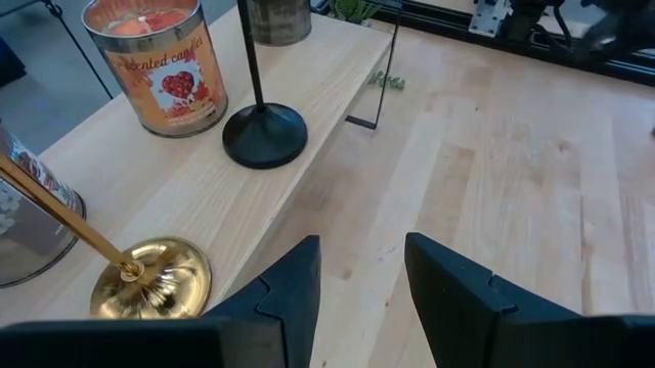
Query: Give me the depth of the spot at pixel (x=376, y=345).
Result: 321 mm
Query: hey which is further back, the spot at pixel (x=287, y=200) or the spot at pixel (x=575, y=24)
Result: The spot at pixel (x=575, y=24)
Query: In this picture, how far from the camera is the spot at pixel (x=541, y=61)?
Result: 613 mm
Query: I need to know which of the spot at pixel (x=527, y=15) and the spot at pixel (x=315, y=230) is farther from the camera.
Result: The spot at pixel (x=527, y=15)
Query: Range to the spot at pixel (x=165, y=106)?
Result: 243 mm
